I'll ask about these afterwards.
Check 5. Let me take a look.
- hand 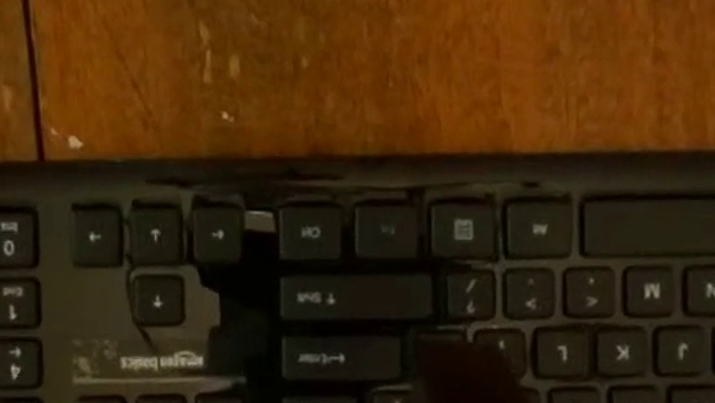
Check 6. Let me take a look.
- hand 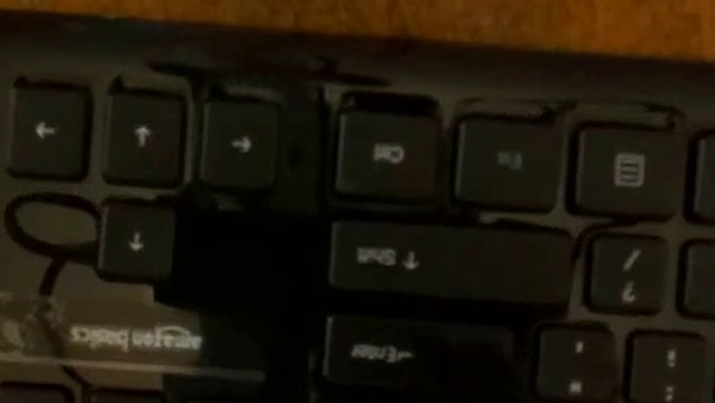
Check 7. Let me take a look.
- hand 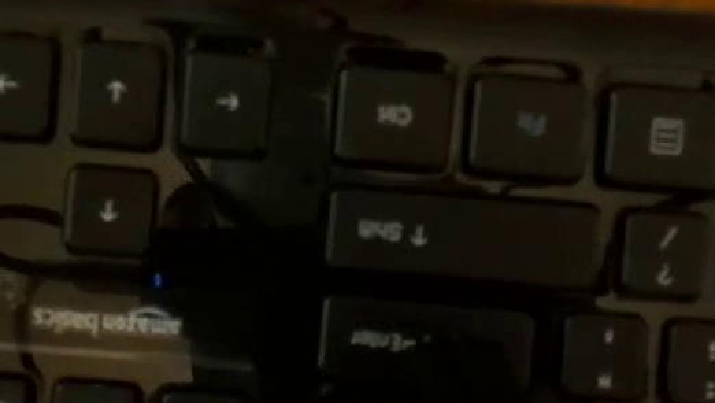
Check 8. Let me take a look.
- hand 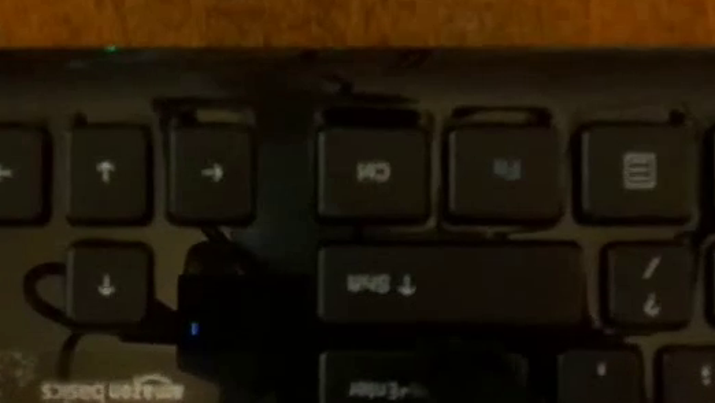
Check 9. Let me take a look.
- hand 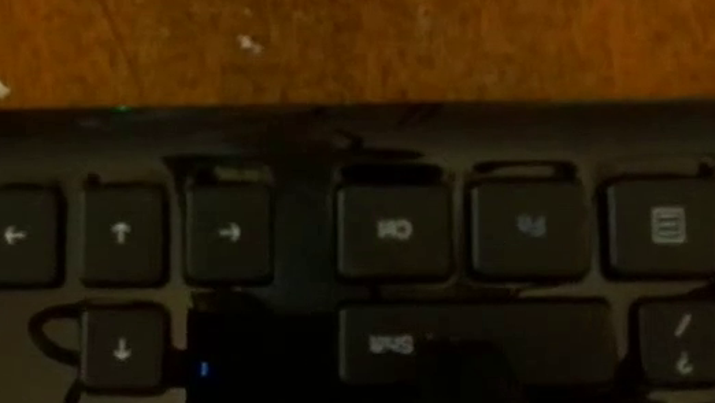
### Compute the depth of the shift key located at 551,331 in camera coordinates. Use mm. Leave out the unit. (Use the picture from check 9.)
177

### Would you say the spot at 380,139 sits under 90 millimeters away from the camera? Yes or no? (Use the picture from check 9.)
No

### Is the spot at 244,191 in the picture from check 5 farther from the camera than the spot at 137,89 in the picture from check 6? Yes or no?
Yes

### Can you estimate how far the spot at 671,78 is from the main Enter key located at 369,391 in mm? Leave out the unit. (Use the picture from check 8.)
80

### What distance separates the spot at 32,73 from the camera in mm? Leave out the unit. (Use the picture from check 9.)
195

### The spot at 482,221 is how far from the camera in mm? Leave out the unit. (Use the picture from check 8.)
185

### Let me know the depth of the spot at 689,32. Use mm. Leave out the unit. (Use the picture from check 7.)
190

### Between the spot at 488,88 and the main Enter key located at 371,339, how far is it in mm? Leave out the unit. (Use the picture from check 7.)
48

